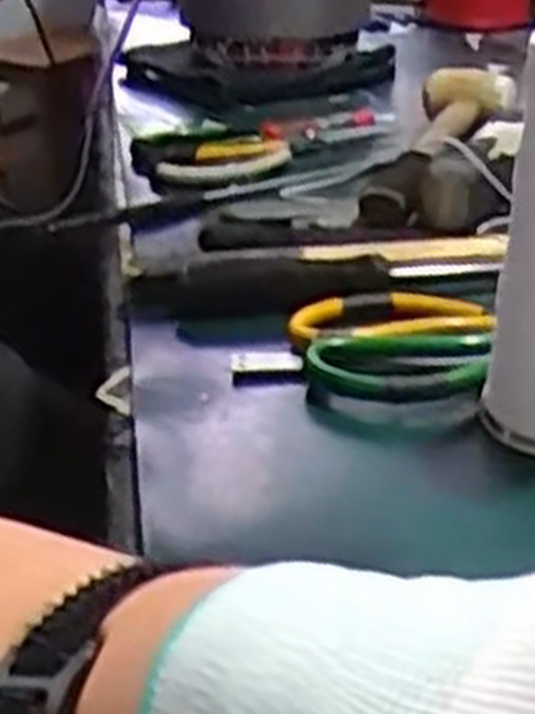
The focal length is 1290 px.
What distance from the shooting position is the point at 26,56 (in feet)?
7.489

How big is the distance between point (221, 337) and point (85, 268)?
489 millimetres

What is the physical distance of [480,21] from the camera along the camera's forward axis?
121.7 centimetres

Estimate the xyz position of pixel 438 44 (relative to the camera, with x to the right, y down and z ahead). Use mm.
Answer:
(154, -282, 1164)

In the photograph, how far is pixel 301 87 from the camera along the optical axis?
980 mm

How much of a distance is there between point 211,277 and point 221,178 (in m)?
0.194

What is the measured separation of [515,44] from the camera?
111.1 cm

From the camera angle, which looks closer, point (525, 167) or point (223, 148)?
point (525, 167)

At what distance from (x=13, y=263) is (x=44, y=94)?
1246mm

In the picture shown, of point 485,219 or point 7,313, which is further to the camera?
point 7,313

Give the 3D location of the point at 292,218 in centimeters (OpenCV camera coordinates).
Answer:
(1.4, -7.9, 73.7)

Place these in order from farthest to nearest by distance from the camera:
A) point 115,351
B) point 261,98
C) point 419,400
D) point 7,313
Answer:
point 7,313 → point 261,98 → point 115,351 → point 419,400

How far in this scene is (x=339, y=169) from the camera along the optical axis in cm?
82.1

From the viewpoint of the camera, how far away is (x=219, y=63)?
1.016 meters

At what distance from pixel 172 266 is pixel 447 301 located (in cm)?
13.8

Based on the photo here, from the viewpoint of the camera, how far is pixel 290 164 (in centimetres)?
84.2

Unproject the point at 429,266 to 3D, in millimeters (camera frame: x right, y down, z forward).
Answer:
(82, -45, 646)

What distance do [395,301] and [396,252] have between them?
0.044 m

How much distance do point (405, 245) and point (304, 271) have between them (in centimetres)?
6.0

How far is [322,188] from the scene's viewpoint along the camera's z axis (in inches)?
30.89

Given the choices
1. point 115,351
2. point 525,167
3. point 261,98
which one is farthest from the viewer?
point 261,98

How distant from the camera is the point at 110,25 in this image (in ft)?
4.048

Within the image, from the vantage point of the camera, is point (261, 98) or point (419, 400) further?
point (261, 98)
